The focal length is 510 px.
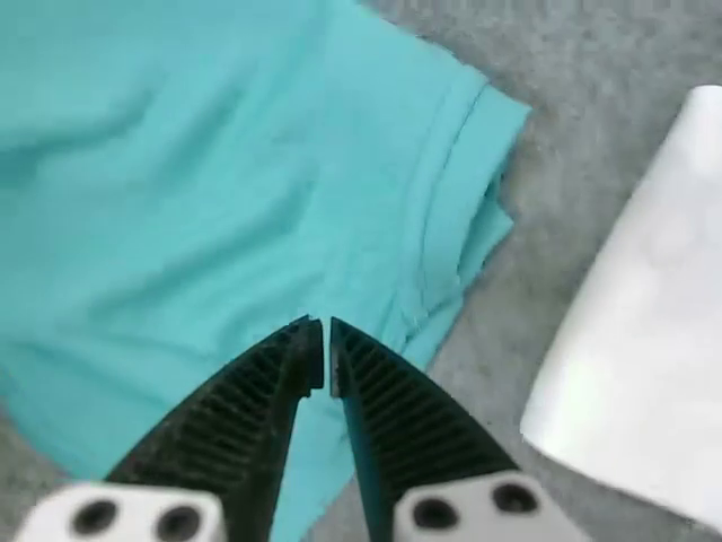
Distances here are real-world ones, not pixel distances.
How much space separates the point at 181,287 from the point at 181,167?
0.146ft

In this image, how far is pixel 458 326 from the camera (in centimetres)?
20.2

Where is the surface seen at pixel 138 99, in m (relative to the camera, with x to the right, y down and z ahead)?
(-0.075, -0.057, 0.178)

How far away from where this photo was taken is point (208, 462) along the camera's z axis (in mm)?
85

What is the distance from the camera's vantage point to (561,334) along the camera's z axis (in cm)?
19.4

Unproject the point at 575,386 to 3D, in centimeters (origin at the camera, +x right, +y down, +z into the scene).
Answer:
(8.0, 4.4, 18.7)

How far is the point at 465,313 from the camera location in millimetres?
201

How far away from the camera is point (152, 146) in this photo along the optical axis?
0.181 m

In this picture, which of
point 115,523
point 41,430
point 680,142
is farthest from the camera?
point 41,430

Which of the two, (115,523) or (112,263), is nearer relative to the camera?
(115,523)

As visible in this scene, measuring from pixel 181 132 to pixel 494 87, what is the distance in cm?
11.2

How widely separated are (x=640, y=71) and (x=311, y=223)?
131mm

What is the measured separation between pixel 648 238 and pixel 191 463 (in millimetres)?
167

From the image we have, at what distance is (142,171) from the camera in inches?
7.22

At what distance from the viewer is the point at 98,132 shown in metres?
0.179

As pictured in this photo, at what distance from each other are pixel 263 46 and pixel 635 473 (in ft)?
0.668

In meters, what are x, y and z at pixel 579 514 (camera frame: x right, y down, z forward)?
(0.098, 0.109, 0.224)

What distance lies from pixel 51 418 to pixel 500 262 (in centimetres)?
18.6

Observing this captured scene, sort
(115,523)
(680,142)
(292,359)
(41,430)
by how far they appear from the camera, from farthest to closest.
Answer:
1. (41,430)
2. (680,142)
3. (292,359)
4. (115,523)

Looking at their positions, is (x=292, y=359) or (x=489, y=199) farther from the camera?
(x=489, y=199)

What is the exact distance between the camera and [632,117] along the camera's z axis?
0.189 metres

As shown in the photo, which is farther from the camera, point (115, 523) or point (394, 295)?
point (394, 295)

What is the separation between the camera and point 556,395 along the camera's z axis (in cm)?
18.9
